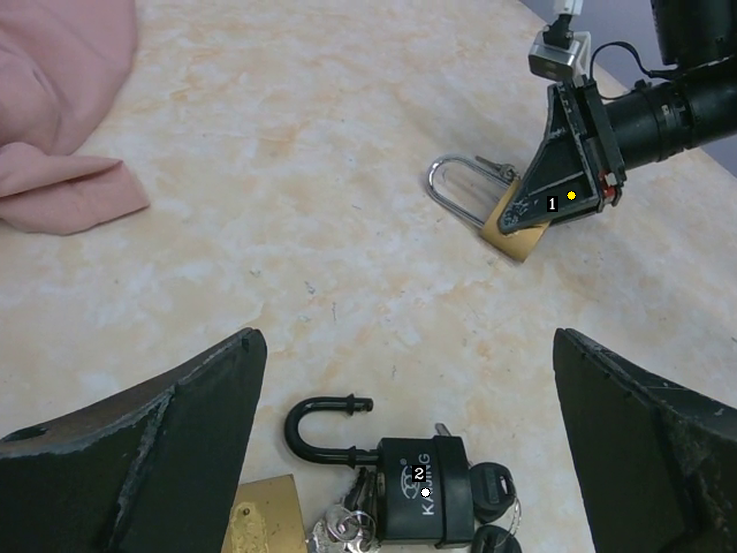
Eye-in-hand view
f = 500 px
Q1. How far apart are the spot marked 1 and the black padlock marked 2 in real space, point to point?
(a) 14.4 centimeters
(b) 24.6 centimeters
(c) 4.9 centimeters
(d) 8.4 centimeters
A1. (b)

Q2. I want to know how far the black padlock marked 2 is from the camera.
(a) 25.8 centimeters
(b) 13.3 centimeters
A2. (a)

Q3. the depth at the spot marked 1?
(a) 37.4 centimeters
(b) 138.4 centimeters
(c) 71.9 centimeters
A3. (a)

